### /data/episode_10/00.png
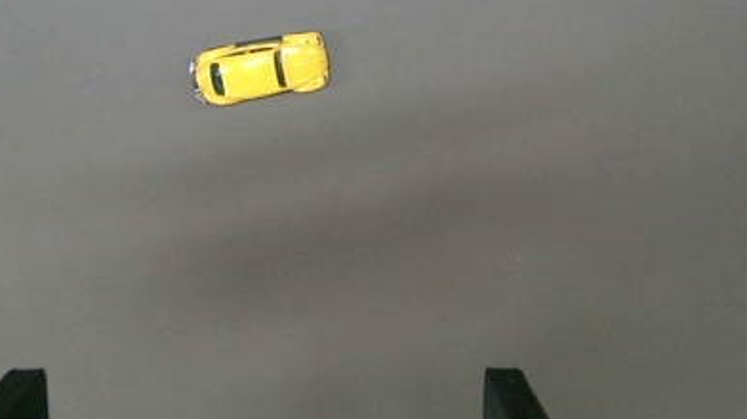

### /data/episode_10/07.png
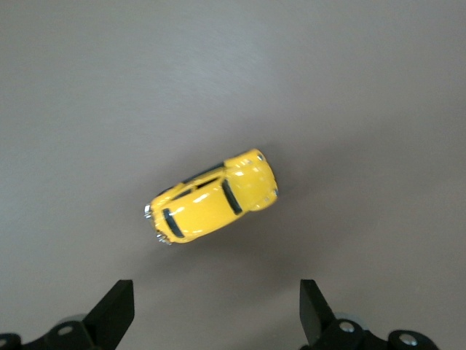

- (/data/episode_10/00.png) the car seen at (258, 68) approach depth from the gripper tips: 42 cm.
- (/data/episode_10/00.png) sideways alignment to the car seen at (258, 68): 3 cm to the left.
